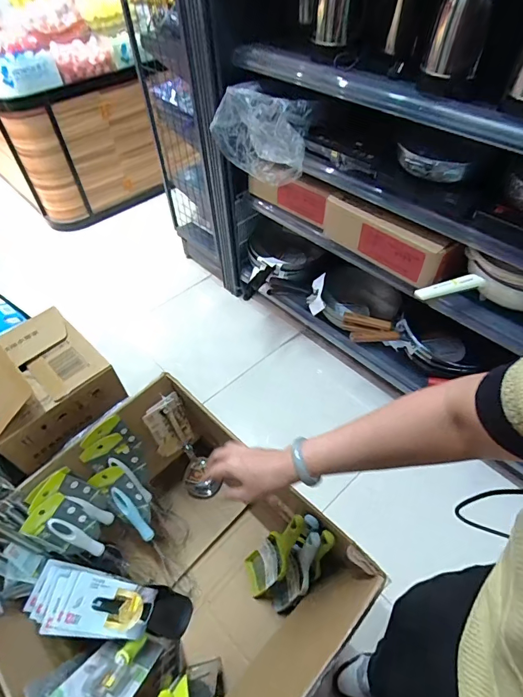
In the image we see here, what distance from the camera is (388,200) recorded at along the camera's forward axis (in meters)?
1.121

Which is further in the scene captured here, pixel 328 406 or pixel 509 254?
pixel 328 406

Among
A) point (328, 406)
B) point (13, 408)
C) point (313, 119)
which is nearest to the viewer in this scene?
point (13, 408)

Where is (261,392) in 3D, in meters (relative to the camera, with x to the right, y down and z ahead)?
(-0.001, 0.178, 1.636)

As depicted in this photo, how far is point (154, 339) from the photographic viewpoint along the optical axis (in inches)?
70.16

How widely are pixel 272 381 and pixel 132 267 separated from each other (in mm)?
1034

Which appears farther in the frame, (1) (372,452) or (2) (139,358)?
(2) (139,358)

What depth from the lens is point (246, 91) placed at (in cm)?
120.3

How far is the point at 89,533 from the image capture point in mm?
700

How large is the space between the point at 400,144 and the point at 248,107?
490 millimetres

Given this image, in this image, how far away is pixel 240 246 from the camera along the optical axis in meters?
1.759

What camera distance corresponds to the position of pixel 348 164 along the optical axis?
114.6 centimetres

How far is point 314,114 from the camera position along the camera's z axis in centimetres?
117.0

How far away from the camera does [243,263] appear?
180.7 centimetres

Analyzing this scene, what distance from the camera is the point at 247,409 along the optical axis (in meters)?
1.640

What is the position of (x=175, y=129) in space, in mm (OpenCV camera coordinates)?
(-335, -860, 1595)

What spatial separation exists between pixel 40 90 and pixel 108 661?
2.224 metres

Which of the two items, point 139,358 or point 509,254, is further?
point 139,358

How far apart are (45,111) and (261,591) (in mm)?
2172

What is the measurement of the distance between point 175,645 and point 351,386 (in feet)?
3.565

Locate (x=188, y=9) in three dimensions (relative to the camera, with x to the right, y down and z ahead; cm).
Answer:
(-21.8, -101.4, 121.5)

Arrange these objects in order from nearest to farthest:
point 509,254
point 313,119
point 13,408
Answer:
point 13,408, point 509,254, point 313,119

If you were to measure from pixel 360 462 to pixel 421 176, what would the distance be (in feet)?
2.724
